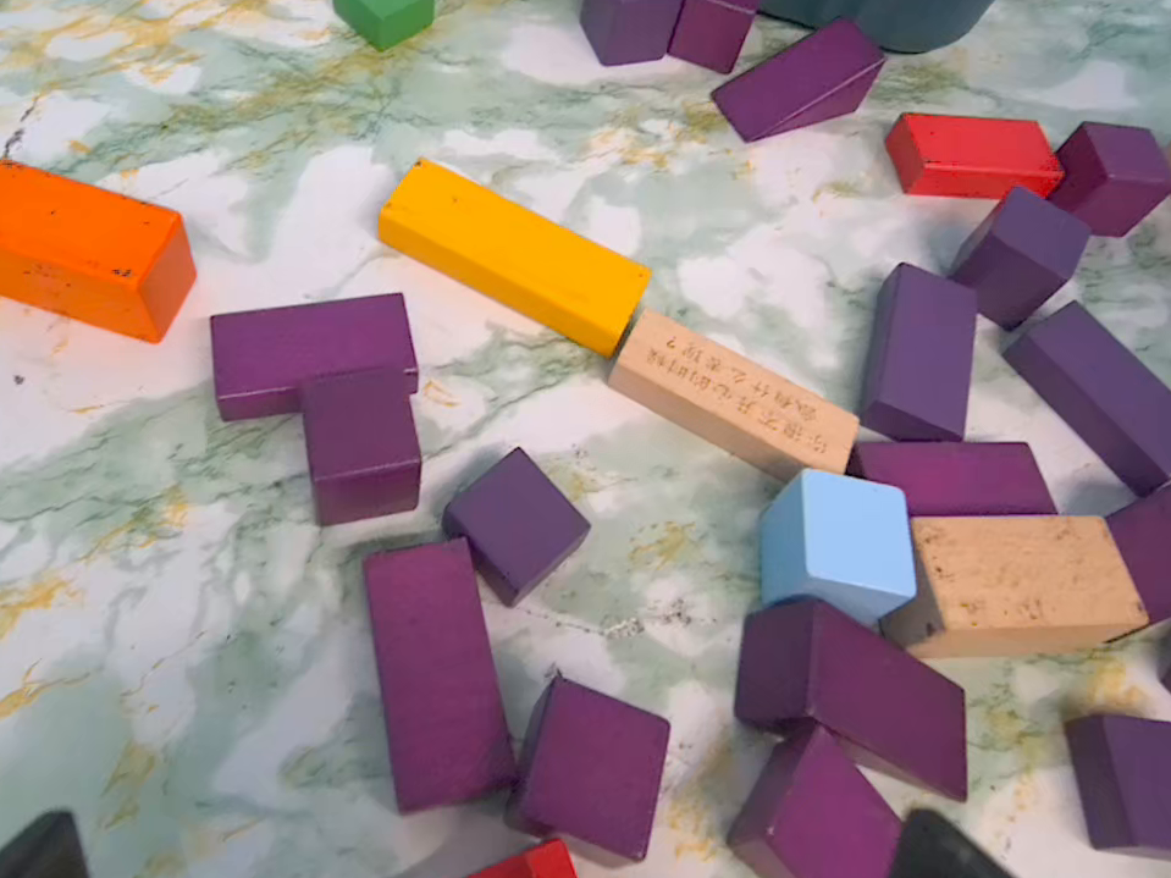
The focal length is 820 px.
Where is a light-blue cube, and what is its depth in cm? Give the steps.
Location: (835, 533)
Edge pixels: (829, 602), (853, 478)
Apparent size = √((853 − 829)² + (602 − 478)²) = 126 px
Physical size ≈ 3.3 cm
Distance from the camera = focal length × physical size / apparent size = 820 × 3.3 / 126 = 21.5 cm
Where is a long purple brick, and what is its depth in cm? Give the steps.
Location: (436, 669)
Edge pixels: (378, 685), (494, 665)
Apparent size = √((494 − 378)² + (685 − 665)²) = 118 px
Physical size ≈ 2.9 cm
Distance from the camera = focal length × physical size / apparent size = 820 × 2.9 / 118 = 20.2 cm
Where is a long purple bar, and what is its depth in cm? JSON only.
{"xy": [949, 476], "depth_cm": 25.4}
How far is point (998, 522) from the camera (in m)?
0.229
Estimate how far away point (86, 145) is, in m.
0.295
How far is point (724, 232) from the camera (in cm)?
31.2
